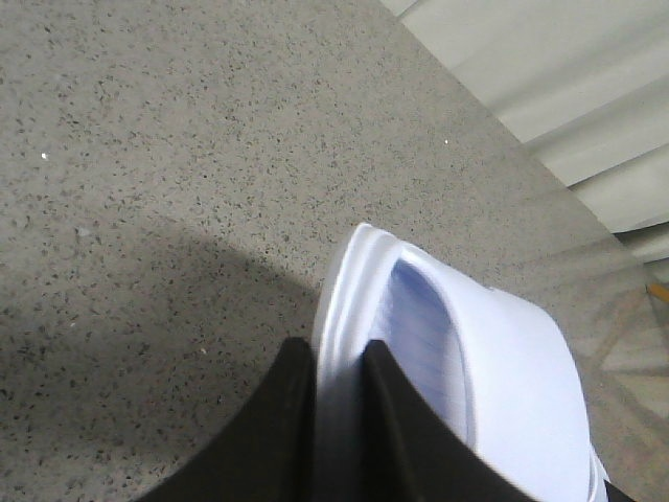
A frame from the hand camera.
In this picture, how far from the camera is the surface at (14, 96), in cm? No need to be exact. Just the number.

22

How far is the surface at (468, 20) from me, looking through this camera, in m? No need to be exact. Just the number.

0.51

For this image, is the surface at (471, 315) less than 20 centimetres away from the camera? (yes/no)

yes

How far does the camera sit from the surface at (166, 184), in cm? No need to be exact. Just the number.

26

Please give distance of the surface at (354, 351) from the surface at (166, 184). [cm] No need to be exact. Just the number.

19

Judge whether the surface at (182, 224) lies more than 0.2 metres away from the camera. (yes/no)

yes

